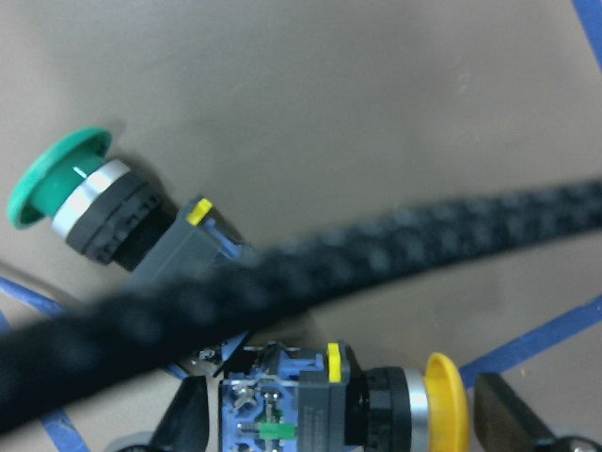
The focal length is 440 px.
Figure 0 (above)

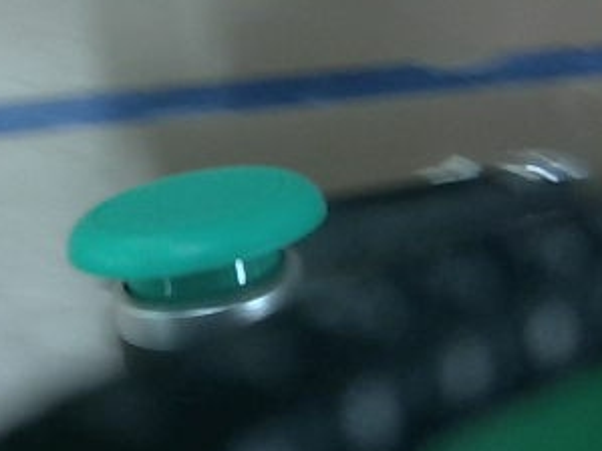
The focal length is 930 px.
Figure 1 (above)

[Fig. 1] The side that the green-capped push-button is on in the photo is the left.
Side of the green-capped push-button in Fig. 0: left.
